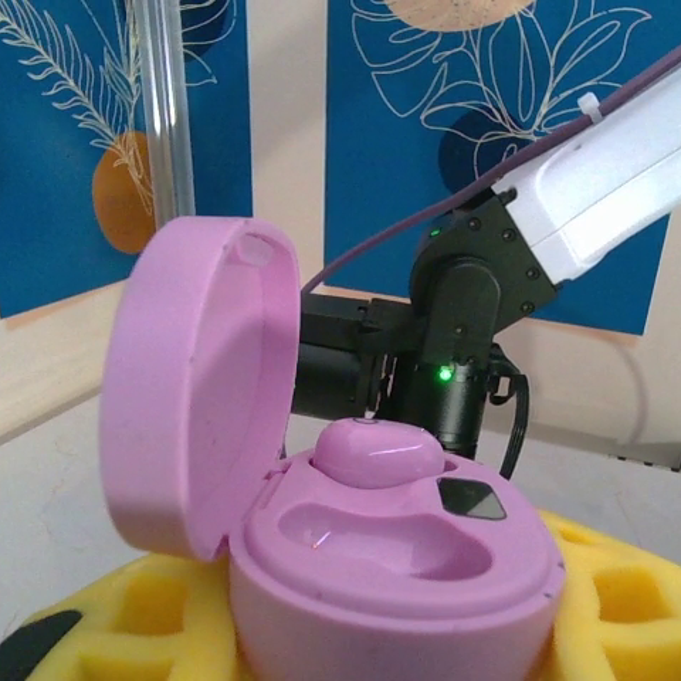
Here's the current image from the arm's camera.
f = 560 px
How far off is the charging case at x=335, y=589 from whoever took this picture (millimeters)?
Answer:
approximately 52 millimeters
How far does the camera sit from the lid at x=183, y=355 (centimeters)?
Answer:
approximately 5.3 centimeters
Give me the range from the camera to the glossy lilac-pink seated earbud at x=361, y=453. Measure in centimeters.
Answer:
approximately 8.0 centimeters
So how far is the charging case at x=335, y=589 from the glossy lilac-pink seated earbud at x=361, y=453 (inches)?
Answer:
approximately 1.2 inches
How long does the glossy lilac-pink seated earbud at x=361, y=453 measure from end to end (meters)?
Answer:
approximately 0.020 meters
